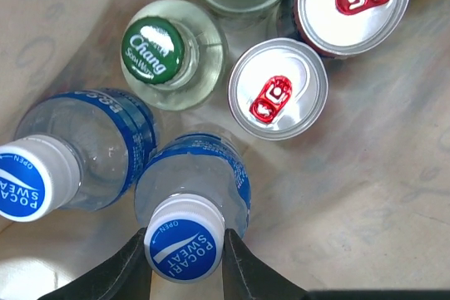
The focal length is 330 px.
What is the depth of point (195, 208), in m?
0.121
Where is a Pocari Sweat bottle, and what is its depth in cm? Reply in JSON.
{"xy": [84, 145], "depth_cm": 14.6}
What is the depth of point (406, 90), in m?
0.205
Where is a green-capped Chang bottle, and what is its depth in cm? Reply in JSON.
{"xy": [175, 46], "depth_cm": 13.5}
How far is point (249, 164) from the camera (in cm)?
27.7
